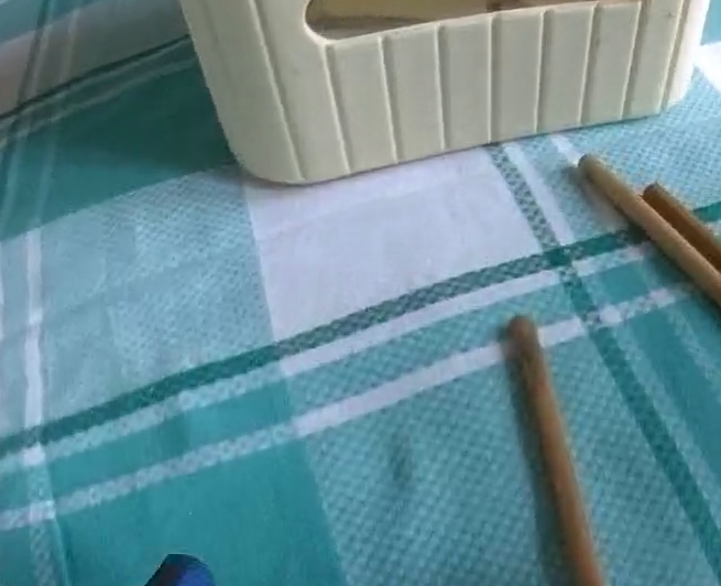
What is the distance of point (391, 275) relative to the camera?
184mm

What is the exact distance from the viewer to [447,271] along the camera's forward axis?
0.599 ft

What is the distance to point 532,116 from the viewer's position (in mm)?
202

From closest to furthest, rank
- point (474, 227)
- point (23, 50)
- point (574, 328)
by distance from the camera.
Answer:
point (574, 328) < point (474, 227) < point (23, 50)

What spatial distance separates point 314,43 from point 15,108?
0.591 feet

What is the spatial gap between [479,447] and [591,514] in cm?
3.0

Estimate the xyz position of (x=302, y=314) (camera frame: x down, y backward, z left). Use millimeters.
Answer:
(6, -182, 16)

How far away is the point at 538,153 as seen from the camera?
205 millimetres

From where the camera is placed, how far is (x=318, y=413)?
165 mm

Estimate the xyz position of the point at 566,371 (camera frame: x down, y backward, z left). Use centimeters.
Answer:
(1.9, -15.9, -5.0)

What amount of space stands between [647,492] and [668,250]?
0.232 ft

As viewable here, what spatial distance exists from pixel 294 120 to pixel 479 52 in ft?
0.18

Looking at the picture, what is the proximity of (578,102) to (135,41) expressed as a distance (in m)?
0.20

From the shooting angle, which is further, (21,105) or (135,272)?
(21,105)

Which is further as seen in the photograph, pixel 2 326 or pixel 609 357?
pixel 2 326

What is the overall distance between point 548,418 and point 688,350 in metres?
0.04

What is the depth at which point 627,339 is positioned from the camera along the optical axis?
162mm

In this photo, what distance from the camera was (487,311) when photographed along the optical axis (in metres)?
0.17

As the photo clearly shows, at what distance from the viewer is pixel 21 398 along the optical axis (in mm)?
181

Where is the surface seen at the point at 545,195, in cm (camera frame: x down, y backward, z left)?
(-2.9, -19.4, -5.4)

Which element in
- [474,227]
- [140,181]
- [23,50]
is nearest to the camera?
[474,227]

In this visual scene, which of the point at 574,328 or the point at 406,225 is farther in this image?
the point at 406,225

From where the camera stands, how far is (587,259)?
0.18 m
